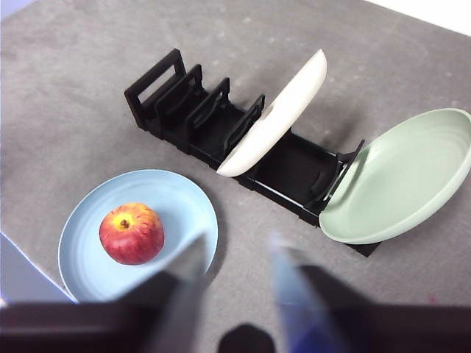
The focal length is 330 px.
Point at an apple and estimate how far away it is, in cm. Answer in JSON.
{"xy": [131, 233], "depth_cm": 37.5}
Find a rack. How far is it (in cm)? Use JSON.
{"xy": [195, 110], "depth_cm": 46.2}
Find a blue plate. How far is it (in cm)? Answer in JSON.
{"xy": [185, 207], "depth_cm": 46.3}
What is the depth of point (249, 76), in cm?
60.5
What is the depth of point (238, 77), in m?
0.604
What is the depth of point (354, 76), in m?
0.600
